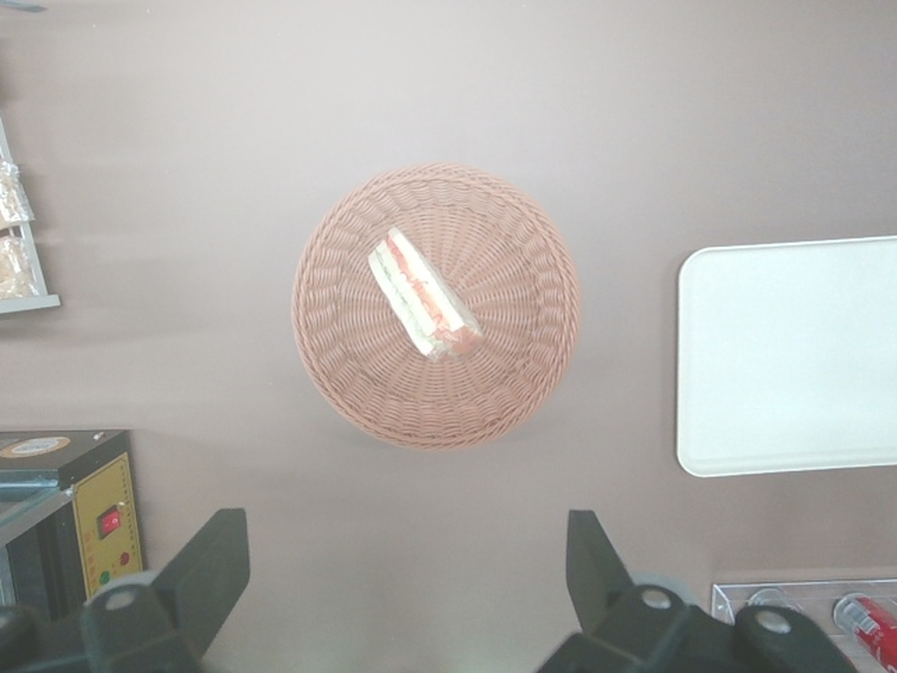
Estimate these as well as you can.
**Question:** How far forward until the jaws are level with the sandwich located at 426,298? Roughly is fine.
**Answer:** 35 cm

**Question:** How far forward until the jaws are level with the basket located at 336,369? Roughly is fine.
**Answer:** 42 cm

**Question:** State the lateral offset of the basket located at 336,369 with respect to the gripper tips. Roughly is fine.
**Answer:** left: 11 cm

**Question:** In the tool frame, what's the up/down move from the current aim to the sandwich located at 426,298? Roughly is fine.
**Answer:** up: 4 cm

